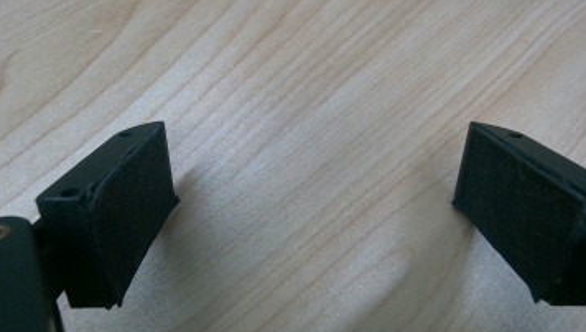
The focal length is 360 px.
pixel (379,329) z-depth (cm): 9.1
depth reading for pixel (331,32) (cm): 12.5
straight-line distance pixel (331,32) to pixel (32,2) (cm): 10.9
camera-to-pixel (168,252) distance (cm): 9.7
